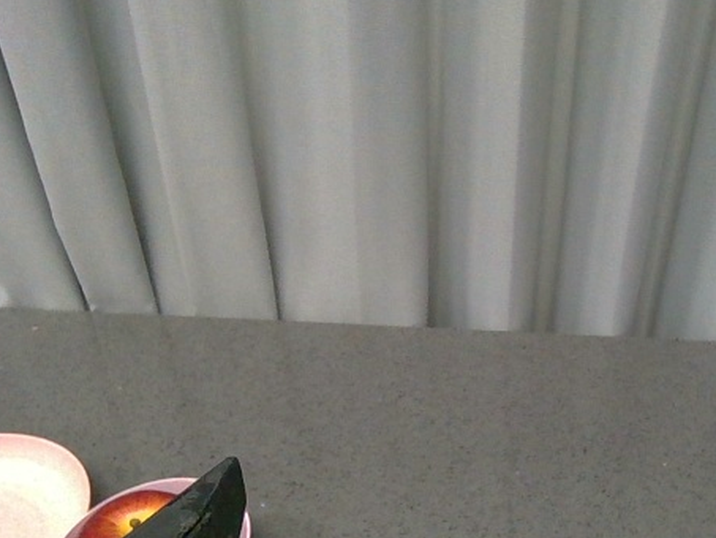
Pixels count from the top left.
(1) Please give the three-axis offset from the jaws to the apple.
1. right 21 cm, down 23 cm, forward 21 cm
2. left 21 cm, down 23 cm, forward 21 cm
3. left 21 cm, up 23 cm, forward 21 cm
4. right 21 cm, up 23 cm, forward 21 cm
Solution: 2.
